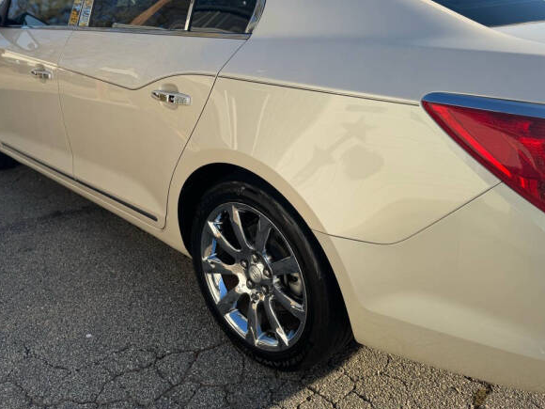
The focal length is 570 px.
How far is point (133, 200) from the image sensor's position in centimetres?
282

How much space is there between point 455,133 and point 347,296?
677 millimetres

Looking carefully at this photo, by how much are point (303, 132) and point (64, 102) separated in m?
1.73

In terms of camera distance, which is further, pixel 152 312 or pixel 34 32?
pixel 34 32

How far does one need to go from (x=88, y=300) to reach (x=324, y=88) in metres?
1.78

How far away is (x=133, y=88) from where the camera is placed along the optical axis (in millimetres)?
2529

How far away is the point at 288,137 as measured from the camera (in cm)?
191

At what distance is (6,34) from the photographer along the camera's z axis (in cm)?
362

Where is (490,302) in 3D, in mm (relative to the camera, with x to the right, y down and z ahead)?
(611, 273, 1630)

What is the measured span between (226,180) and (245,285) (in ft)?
1.52

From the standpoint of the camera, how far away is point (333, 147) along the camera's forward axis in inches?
70.7

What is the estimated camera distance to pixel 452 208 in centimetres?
159

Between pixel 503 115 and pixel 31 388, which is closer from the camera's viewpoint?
pixel 503 115

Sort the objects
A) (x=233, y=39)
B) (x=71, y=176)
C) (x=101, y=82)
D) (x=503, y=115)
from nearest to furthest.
(x=503, y=115) < (x=233, y=39) < (x=101, y=82) < (x=71, y=176)

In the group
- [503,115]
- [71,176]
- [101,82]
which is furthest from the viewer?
[71,176]

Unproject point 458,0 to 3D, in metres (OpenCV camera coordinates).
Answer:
(0.64, -0.70, 1.96)

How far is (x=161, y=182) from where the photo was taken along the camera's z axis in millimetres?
2578

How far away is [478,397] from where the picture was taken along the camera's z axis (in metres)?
2.26

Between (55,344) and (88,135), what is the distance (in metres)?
1.06

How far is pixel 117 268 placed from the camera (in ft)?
10.5

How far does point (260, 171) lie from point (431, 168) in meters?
0.64

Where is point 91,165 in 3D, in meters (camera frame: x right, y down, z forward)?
(-0.97, -0.21, 3.05)

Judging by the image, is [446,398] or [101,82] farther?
[101,82]
